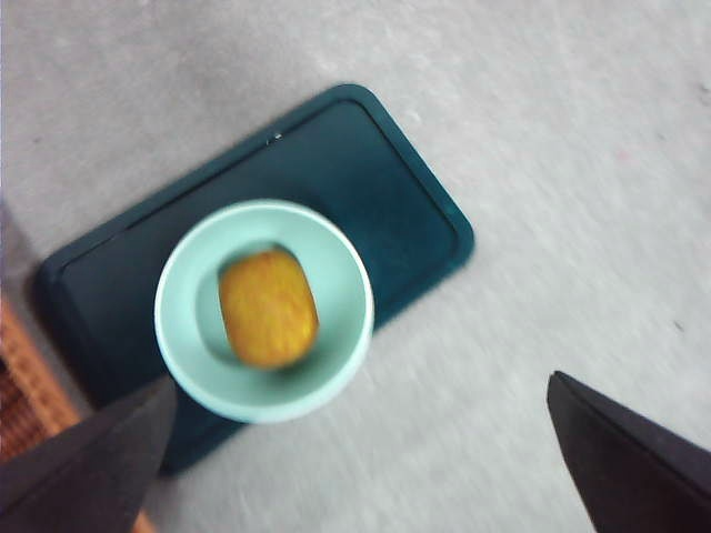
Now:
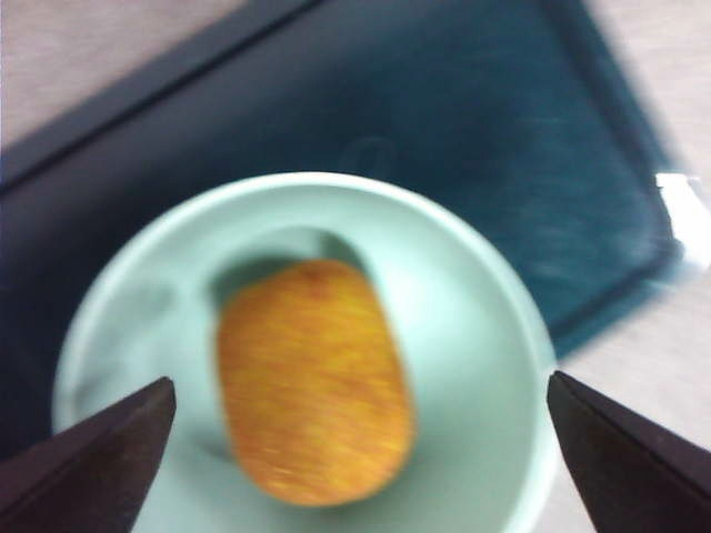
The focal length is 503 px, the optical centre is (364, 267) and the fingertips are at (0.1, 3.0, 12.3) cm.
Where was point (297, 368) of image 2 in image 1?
[257, 292]
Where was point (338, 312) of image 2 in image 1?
[277, 268]
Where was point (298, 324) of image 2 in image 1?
[258, 273]
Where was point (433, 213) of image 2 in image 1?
[322, 222]
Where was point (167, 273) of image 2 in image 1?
[197, 262]
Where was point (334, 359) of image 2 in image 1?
[275, 287]
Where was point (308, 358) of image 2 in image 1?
[263, 287]
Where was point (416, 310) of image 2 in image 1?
[319, 278]
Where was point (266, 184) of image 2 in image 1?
[244, 208]
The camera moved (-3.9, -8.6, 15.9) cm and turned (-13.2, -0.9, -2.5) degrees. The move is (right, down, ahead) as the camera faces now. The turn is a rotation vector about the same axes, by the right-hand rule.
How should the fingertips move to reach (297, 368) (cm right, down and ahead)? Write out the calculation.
Same point in image 1: (257, 292)
Lens distortion: small
Corrected for the turn = (257, 292) rotated by (13.2, 0.9, 2.5) degrees = (265, 171)
Shift in y = 171 - 368 = -197 px
Pixels from centre = 171 - 267 = -96 px
Depth = (focal length × move down - pixels from centre × move ahead) / shift = (503 × (-8.6) - (-96) × 15.9) / (-197) = (-4325.8 - (-1526.4)) / (-197) = -2799.4 / (-197) = 14.2 cm
Right of the camera = (x - centre x) × depth / focal length = (297 - 364) × 14.2 / 503 = -1.9 cm
Down from the camera = (y - centre y) × depth / focal length = (368 - 267) × 14.2 / 503 = 2.9 cm
Offset = (right, down, depth) - fingertips = (-1.9, 2.9, 14.2) - (0.1, 3.0, 12.3) = (-2.0, -0.1, 1.9) cm
Would the fingertips close on that exact spot? no
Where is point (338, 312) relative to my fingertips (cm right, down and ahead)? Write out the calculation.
Same point in image 1: (277, 268)
Lens distortion: small
Corrected for the turn = (277, 268) rotated by (13.2, 0.9, 2.5) degrees = (285, 146)
Shift in y = 146 - 312 = -166 px
Pixels from centre = 146 - 267 = -121 px
Depth = (focal length × move down - pixels from centre × move ahead) / shift = (503 × (-8.6) - (-121) × 15.9) / (-166) = (-4325.8 - (-1923.9)) / (-166) = -2401.9 / (-166) = 14.5 cm
Right of the camera = (x - centre x) × depth / focal length = (338 - 364) × 14.5 / 503 = -0.7 cm
Down from the camera = (y - centre y) × depth / focal length = (312 - 267) × 14.5 / 503 = 1.3 cm
Offset = (right, down, depth) - fingertips = (-0.7, 1.3, 14.5) - (0.1, 3.0, 12.3) = (-0.8, -1.7, 2.2) cm
Would the fingertips close on that exact spot? no
